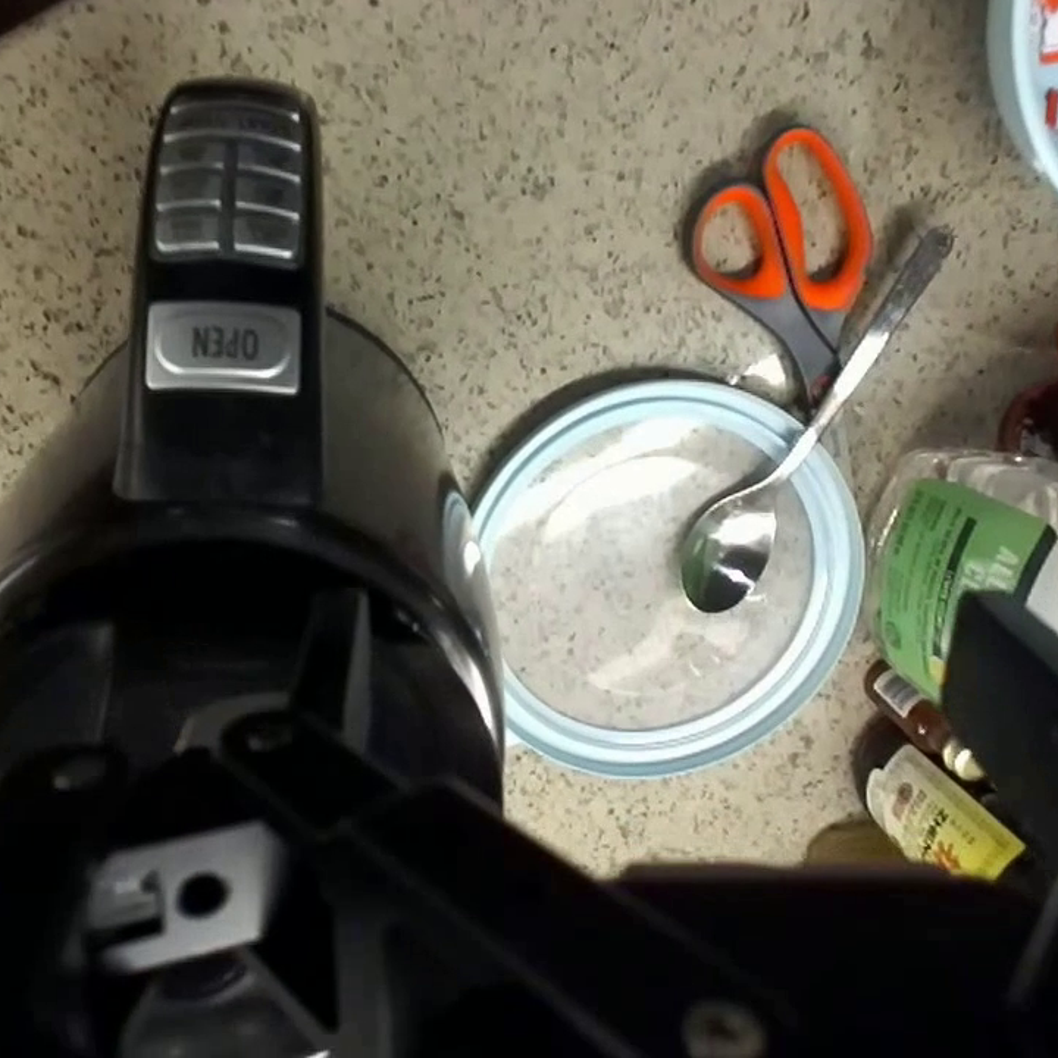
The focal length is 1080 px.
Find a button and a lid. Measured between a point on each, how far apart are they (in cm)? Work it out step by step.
Button: at (225, 343), depth ≈ 21.5 cm
Lid: at (650, 685), depth ≈ 50.7 cm
Gap across the image ≈ 17.4 cm
Depth gap = 50.7 − 21.5 = 29.2 cm
Straight-line distance = √(gap across the image² + depth gap²) = √(17.4² + 29.2²) = 34.0 cm
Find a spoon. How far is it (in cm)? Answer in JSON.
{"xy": [728, 538], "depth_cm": 47.0}
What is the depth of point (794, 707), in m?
0.51
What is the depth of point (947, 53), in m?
0.44
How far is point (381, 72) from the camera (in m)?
0.41
